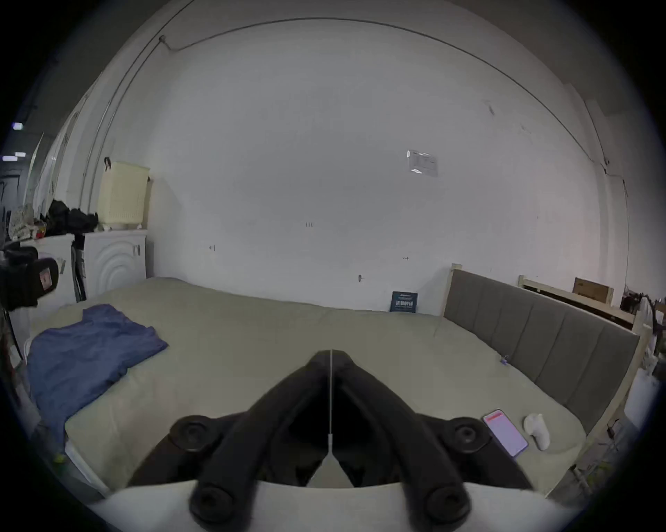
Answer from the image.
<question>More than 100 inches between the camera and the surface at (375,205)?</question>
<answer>No.</answer>
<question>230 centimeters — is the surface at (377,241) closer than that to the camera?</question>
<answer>Yes.</answer>
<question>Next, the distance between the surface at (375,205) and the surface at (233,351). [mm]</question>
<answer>I get 1033 millimeters.</answer>
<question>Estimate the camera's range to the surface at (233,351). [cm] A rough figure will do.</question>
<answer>Somewhere near 55 centimeters.</answer>
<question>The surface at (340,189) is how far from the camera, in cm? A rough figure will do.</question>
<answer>The depth is 111 centimeters.</answer>
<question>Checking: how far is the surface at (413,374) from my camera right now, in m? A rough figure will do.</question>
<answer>That's 0.53 meters.</answer>
